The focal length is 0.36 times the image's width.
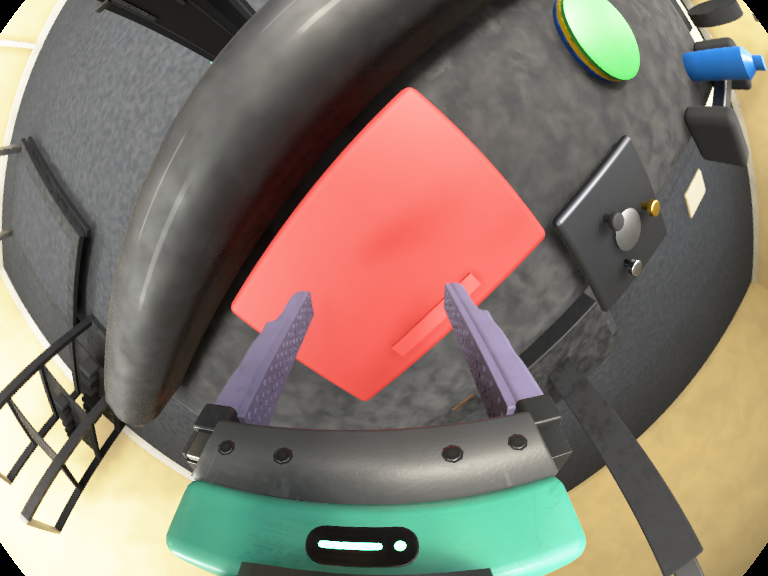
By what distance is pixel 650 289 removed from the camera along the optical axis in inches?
51.74

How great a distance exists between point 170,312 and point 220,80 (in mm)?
230

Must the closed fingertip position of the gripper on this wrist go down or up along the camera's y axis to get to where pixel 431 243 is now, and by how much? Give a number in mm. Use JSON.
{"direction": "up", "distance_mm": 43}

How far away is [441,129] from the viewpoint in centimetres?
18.5

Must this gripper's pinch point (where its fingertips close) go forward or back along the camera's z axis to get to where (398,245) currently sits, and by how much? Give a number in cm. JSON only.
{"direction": "forward", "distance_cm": 5.3}

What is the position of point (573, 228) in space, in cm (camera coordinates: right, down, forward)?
(26.3, -8.3, 31.7)

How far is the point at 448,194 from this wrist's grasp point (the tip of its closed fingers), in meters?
0.10

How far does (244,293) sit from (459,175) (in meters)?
0.21

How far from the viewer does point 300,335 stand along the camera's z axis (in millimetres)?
140

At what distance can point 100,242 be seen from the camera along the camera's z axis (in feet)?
3.55

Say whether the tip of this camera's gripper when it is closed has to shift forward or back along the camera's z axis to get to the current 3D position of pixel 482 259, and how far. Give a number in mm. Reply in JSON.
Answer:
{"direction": "forward", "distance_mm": 60}

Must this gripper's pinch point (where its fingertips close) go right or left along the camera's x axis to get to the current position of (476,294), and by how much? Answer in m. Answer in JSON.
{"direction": "right", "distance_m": 0.087}

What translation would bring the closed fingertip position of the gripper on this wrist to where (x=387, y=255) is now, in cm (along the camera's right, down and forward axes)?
(0.7, -3.3, 5.6)

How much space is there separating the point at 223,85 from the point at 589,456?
3810 mm

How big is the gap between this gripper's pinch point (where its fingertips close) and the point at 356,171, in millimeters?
101

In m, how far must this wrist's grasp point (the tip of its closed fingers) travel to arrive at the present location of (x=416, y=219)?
0.08

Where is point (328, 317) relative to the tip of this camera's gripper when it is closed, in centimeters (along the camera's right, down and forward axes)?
(-4.6, 2.0, 7.7)

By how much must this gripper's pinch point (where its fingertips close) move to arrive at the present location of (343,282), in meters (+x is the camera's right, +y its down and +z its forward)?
(-0.030, -0.012, 0.064)

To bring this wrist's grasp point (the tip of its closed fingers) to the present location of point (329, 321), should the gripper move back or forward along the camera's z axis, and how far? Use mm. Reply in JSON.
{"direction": "forward", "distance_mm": 79}

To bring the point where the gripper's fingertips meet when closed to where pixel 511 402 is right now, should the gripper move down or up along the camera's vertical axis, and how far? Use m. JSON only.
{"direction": "down", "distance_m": 0.028}
